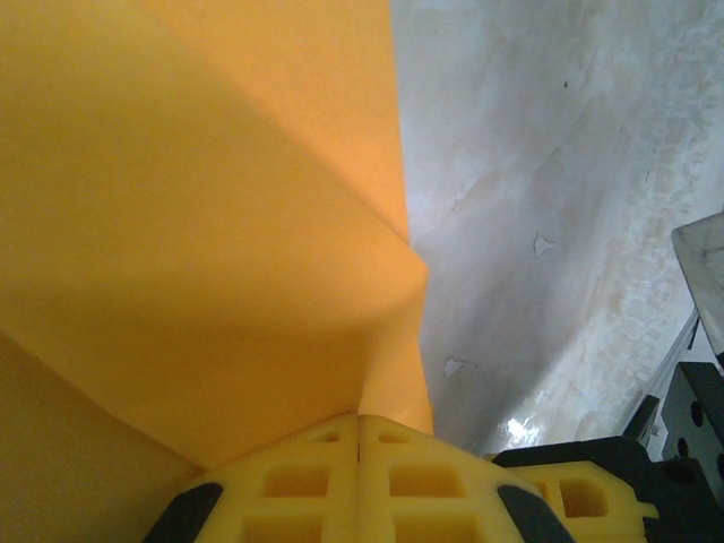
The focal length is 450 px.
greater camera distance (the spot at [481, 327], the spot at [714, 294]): the spot at [481, 327]
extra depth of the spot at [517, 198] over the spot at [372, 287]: 0.037 metres
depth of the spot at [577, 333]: 0.197 metres
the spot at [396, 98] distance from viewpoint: 0.079 metres
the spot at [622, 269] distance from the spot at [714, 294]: 0.172 metres
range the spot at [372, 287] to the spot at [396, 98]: 0.035 metres
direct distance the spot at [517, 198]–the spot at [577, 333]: 0.103 metres
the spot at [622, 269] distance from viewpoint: 0.224 metres
